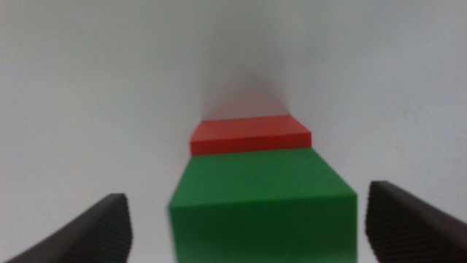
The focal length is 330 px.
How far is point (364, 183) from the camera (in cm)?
18.9
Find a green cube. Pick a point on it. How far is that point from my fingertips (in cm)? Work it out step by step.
Where the fingertips would meet: pixel (247, 212), depth ≈ 11.9 cm
Green cube: pixel (263, 204), depth ≈ 9.4 cm
Forward = object depth - fingertip depth = 9.4 - 11.9 = -2.5 cm
Right of the fingertips ≈ 0.4 cm
Down from the fingertips ≈ -0.8 cm
Total distance = sqrt(forward^2 + right^2 + down^2) = sqrt((-2.5)^2 + 0.4^2 + (-0.8)^2) = 2.7 cm
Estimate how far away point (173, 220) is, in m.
0.09
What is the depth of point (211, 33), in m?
0.17
